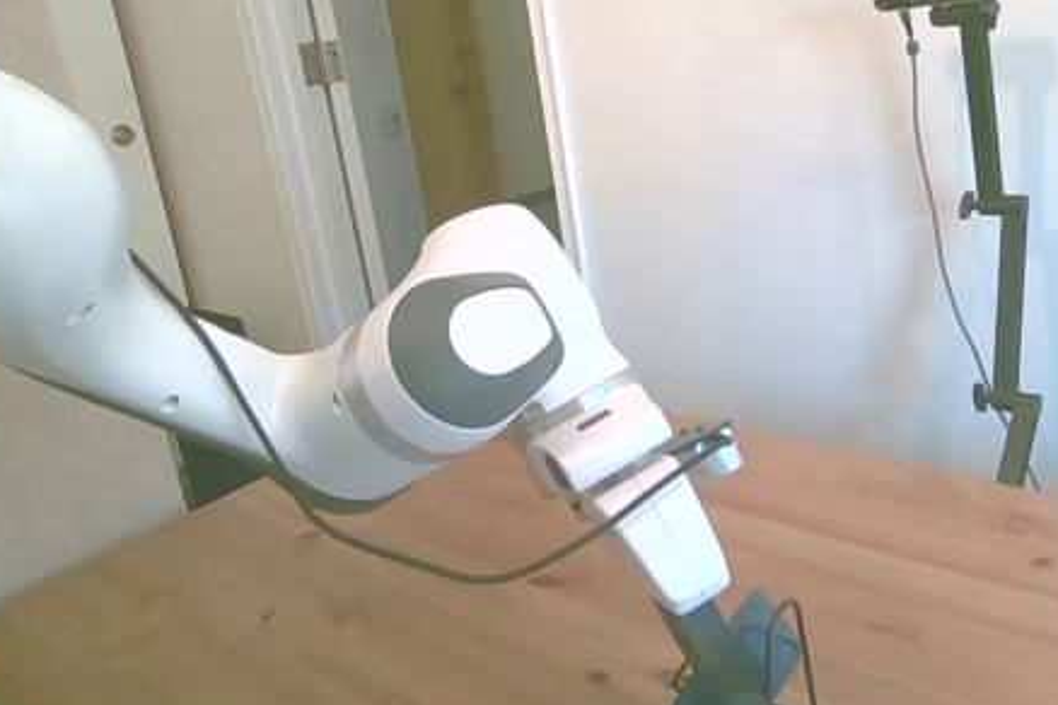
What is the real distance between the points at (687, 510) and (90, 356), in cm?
30.0
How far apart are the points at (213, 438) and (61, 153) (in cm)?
19.5
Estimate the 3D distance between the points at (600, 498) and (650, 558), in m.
0.041
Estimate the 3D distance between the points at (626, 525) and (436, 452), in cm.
10.8
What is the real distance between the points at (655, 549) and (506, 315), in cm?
14.5
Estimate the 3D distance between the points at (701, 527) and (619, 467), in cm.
5.3
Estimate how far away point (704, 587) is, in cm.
48.8
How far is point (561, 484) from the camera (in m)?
0.540
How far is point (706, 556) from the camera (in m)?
0.489
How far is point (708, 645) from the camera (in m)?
0.532
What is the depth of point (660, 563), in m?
0.486
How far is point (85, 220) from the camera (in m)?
0.392
